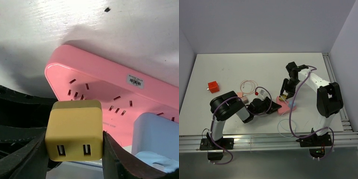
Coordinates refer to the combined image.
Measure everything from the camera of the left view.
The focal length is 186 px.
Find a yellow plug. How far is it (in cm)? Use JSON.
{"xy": [73, 129], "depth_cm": 13.0}
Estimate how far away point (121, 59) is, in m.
0.169
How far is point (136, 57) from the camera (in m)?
0.163
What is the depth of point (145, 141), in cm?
15.3
